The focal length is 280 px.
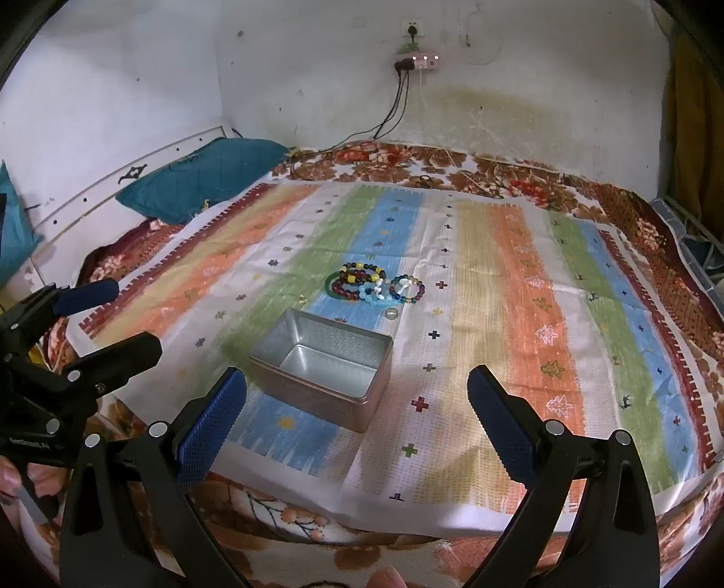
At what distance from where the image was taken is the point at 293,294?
1.537 ft

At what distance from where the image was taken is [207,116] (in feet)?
3.317

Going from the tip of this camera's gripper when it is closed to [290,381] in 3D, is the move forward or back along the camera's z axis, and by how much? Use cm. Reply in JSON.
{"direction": "forward", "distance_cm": 13.9}

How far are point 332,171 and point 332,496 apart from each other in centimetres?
100.1

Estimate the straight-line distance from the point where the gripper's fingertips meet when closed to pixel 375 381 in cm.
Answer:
14.7

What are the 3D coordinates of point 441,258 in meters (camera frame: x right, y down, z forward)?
(0.157, -0.073, 0.524)

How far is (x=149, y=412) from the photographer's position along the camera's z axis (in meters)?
0.273

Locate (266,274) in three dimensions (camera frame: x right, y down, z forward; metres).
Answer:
(-0.183, -0.042, 0.515)

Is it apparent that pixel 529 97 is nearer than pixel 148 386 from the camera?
No

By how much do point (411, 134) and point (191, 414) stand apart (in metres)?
1.158

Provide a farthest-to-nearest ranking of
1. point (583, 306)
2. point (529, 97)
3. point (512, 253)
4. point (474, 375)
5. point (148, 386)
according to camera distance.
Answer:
point (529, 97) → point (512, 253) → point (583, 306) → point (148, 386) → point (474, 375)

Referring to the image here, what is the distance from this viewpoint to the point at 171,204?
740 mm

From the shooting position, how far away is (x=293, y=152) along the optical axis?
1.099m

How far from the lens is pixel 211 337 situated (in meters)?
0.383

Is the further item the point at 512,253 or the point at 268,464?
the point at 512,253

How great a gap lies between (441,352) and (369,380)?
104 mm

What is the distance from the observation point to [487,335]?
1.246 ft

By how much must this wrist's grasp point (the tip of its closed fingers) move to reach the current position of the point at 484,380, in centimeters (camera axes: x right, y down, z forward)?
(4.7, -0.4, -3.1)

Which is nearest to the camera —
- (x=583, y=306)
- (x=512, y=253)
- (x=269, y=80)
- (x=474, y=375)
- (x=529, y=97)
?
(x=474, y=375)

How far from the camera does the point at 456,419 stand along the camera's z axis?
0.278m

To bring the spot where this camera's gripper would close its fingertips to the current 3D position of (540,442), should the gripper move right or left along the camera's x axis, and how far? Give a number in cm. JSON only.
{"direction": "right", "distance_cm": 5.2}

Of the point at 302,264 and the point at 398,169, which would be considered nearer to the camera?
the point at 302,264

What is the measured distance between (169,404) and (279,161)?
3.439ft

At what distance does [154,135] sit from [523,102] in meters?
1.479

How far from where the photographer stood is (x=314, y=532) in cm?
15.9

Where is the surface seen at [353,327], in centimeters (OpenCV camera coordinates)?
(-0.9, 3.6, 32.0)

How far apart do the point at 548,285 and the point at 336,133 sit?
101.9cm
